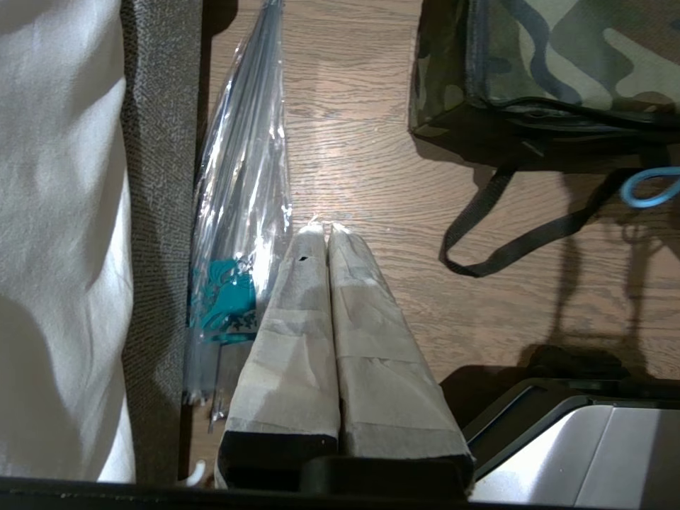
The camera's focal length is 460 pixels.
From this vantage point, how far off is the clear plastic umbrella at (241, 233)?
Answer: 55.4 centimeters.
